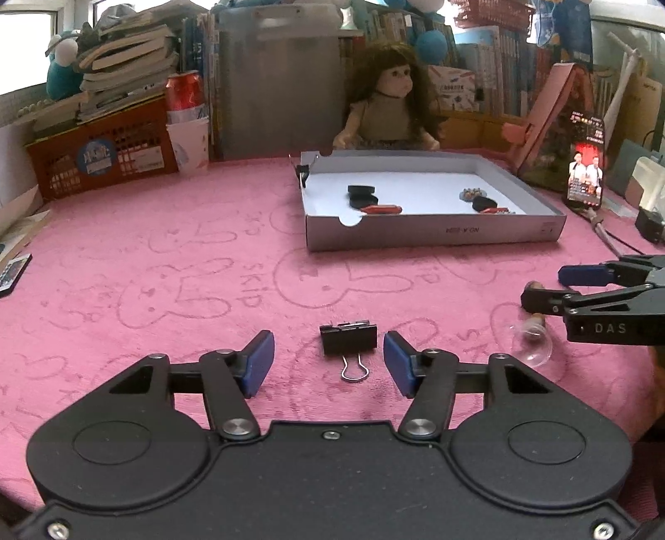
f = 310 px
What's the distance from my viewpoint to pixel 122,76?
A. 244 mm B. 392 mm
B
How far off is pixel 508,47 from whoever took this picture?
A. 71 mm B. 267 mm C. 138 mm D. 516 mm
D
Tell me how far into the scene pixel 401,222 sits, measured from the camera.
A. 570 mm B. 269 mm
B
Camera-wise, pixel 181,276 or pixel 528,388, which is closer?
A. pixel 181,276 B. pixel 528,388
B
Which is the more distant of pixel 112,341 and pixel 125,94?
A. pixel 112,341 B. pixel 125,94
B
